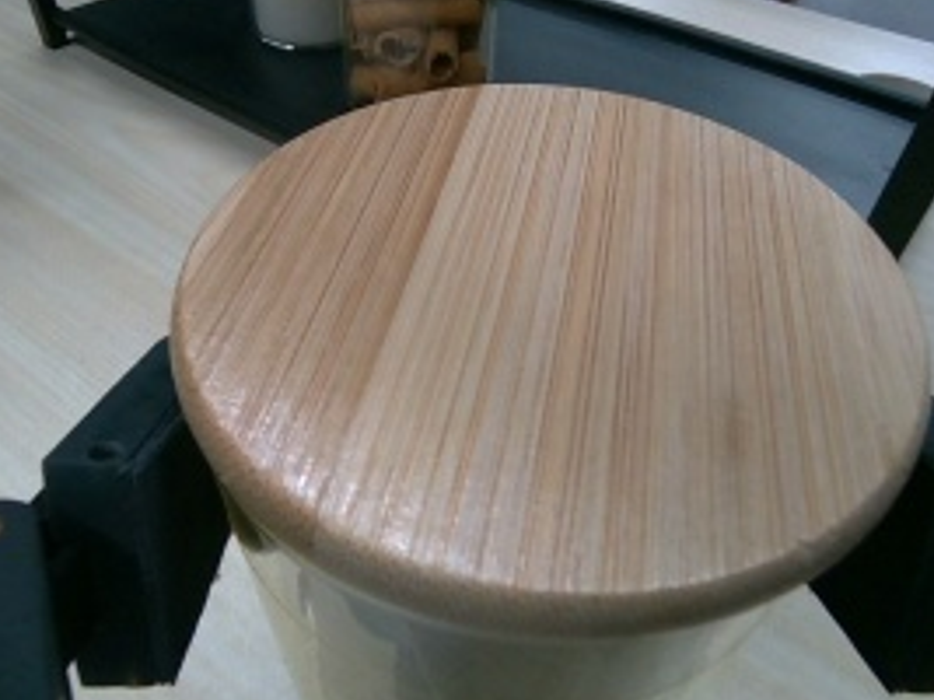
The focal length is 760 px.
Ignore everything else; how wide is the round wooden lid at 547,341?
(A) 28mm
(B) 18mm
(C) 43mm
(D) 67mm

(D)

